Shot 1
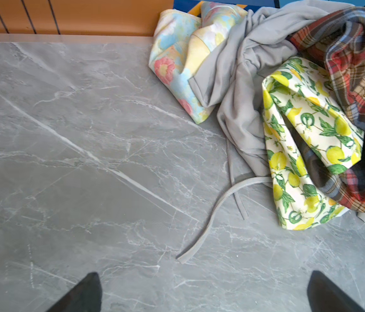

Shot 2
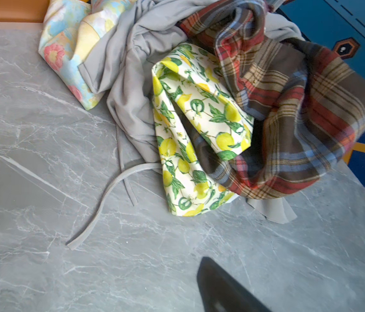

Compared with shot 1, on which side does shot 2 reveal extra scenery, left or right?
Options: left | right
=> right
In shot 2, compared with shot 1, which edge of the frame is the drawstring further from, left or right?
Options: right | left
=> right
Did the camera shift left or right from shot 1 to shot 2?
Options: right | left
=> right
